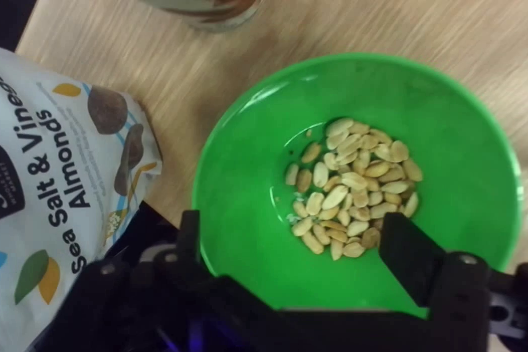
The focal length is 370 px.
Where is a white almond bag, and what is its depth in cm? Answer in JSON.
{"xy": [30, 175], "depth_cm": 16.6}
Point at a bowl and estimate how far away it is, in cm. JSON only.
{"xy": [245, 175], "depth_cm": 24.0}
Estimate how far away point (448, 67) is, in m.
0.21
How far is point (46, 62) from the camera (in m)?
0.27
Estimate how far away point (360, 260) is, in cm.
24.9
